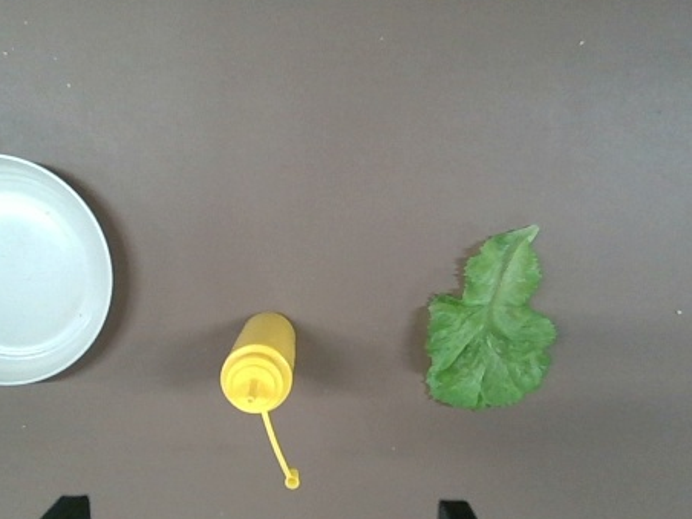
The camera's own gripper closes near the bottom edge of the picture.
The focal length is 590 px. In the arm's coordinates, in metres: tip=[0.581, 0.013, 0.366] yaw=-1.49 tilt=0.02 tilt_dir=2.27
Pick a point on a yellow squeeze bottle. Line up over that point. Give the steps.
Yellow squeeze bottle: pixel (259, 368)
Spot straight below the gripper: (299, 311)
Offset right in the picture ≈ -0.023 m
Offset up in the picture ≈ -0.014 m
Picture right, in the arm's axes = (cos(yaw), sin(yaw)) = (cos(-1.49), sin(-1.49)) = (0.081, -0.997)
Picture up, in the arm's axes = (-sin(yaw), cos(yaw)) = (0.997, 0.081)
Move = offset right · picture right + offset up · picture up = -0.023 · (0.081, -0.997) + (-0.014) · (0.997, 0.081) = (-0.016, 0.022) m
Target = tip + move = (0.581, 0.013) + (-0.016, 0.022) = (0.565, 0.035) m
Distance to move = √((-0.016)² + 0.022²) = 0.027 m
Already lined up (within 0.02 m)? 0.027 ≥ 0.02, so no
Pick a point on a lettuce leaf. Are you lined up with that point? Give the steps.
Lettuce leaf: pixel (490, 342)
Spot straight below the gripper: (299, 311)
Offset right in the picture ≈ 0.167 m
Offset up in the picture ≈ -0.028 m
Picture right, in the arm's axes = (cos(yaw), sin(yaw)) = (cos(-1.49), sin(-1.49)) = (0.081, -0.997)
Picture up, in the arm's axes = (-sin(yaw), cos(yaw)) = (0.997, 0.081)
Move = offset right · picture right + offset up · picture up = 0.167 · (0.081, -0.997) + (-0.028) · (0.997, 0.081) = (-0.014, -0.169) m
Target = tip + move = (0.581, 0.013) + (-0.014, -0.169) = (0.567, -0.156) m
Distance to move = √((-0.014)² + (-0.169)²) = 0.170 m
Lined up (within 0.02 m)? 0.170 ≥ 0.02, so no
